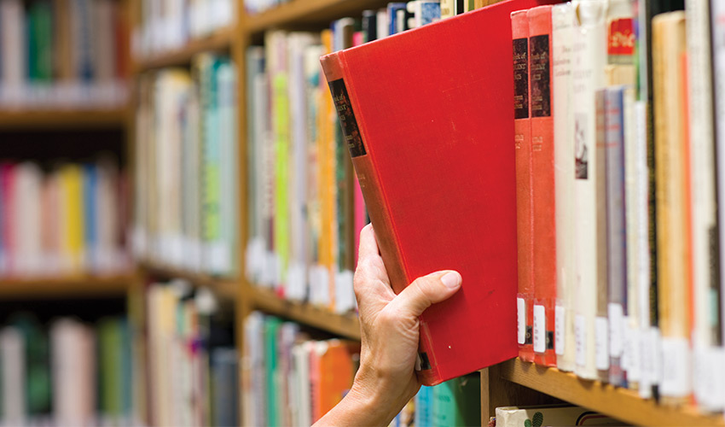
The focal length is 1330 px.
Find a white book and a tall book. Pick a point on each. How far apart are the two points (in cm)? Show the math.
White book: at (298, 150), depth ≈ 120.1 cm
Tall book: at (672, 206), depth ≈ 82.8 cm
Difference across the image ≈ 25.6 cm
Depth difference = 120.1 - 82.8 = 37.3 cm
Straight-line distance = √(difference across the image² + depth difference²) = √(25.6² + 37.3²) = 45.2 cm
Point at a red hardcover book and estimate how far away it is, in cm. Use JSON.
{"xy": [524, 184], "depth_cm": 92.6}
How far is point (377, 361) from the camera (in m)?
0.938
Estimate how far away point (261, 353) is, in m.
1.293
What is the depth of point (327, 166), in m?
1.150
